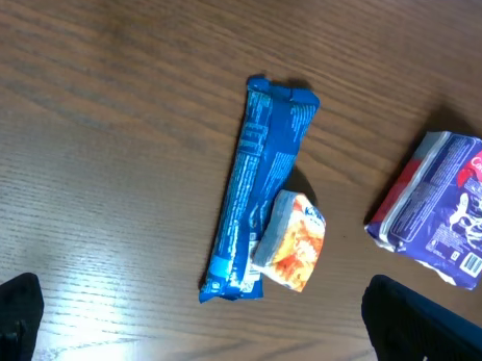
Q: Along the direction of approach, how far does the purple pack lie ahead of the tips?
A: roughly 7.7in
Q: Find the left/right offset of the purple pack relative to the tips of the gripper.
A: right: 9.2in
